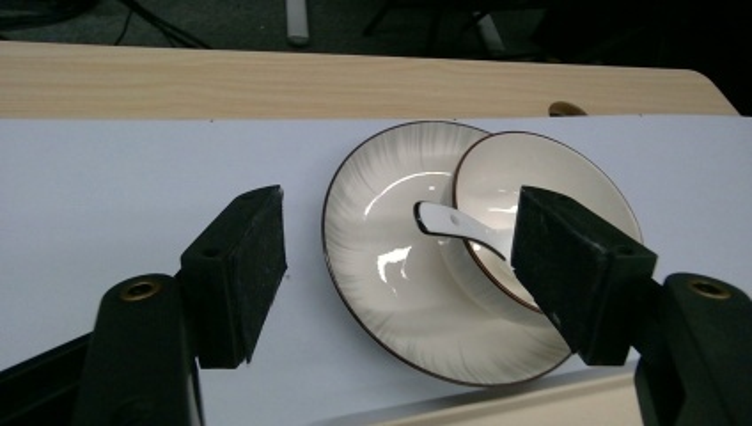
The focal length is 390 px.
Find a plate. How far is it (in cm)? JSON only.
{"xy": [465, 345], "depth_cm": 23.0}
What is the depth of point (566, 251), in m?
0.083
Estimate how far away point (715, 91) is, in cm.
48.0
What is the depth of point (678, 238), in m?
0.316
